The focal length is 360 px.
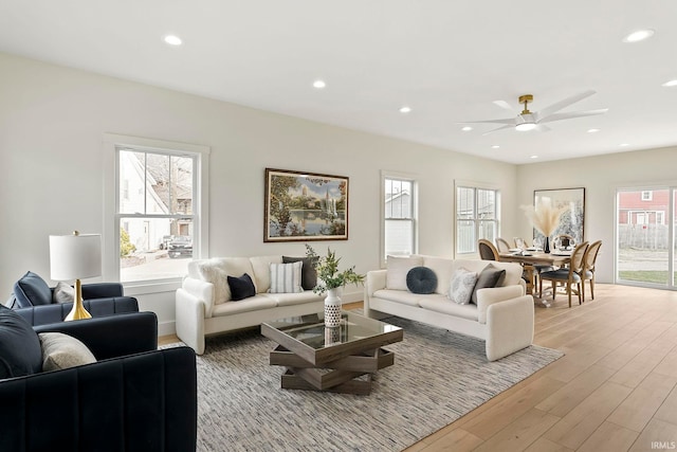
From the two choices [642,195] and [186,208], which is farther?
[642,195]

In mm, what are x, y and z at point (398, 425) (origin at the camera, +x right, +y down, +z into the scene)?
(391, 1300, 2334)

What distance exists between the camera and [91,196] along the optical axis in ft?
12.1

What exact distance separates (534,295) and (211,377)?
18.4ft

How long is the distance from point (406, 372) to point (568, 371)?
4.79ft

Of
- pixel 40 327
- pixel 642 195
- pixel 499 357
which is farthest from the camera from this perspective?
pixel 642 195

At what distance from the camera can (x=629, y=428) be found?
2.32m

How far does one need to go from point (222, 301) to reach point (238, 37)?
257cm

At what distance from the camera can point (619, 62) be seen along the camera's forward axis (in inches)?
129

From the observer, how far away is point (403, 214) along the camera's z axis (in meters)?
6.73

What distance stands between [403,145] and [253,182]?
3.07m

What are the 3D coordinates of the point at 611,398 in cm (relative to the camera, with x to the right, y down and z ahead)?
(206, 130, 270)

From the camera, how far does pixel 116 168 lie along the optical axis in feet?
12.7

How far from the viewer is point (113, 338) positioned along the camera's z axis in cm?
228

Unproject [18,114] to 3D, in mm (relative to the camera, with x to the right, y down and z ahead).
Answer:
(-2977, -1033, 3322)

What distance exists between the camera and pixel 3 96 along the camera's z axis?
3262mm

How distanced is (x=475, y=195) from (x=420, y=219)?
207 centimetres

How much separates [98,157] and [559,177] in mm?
9062

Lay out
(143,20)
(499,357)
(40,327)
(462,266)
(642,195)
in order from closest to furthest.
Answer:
(40,327) < (143,20) < (499,357) < (462,266) < (642,195)

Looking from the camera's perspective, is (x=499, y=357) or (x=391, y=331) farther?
(x=499, y=357)

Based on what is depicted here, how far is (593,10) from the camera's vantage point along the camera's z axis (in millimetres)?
2477

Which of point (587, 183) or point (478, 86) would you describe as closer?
point (478, 86)

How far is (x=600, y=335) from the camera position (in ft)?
13.8
